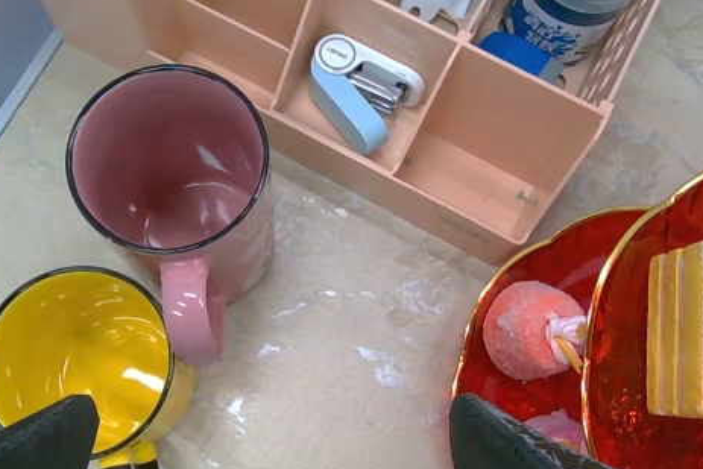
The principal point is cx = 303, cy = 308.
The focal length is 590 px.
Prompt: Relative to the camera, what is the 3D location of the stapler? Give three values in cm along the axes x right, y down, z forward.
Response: (3.2, -12.9, 33.8)

